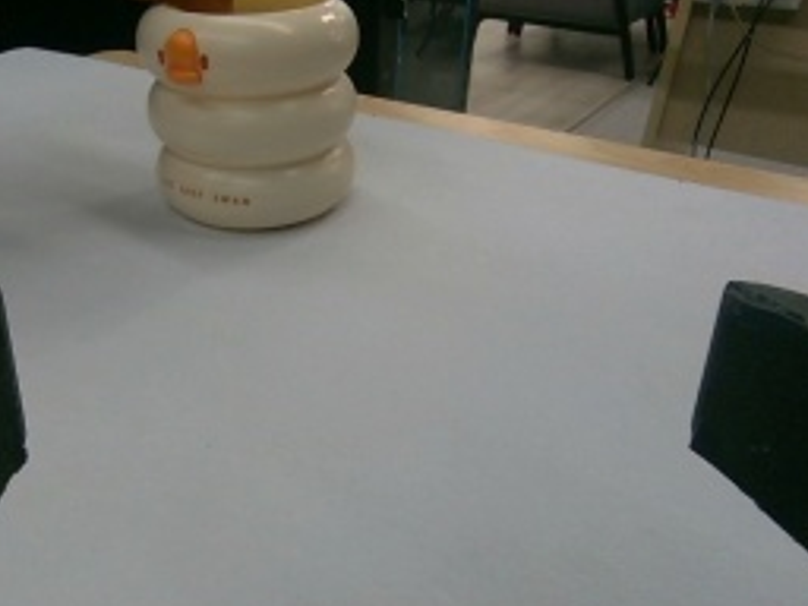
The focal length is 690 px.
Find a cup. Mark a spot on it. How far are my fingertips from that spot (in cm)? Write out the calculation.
Where the fingertips would meet: pixel (362, 374), depth ≈ 11.2 cm
Cup: pixel (250, 102), depth ≈ 30.5 cm
Forward = object depth − fingertip depth = 30.5 − 11.2 = 19.3 cm
Right of the fingertips ≈ -3.4 cm
Down from the fingertips ≈ -10.7 cm
Distance = √(forward² + right² + down²) = √(19.3² + (-3.4)² + (-10.7)²) = 22.3 cm
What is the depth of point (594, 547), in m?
0.185
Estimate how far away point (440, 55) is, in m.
1.923
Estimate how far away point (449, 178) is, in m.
0.396
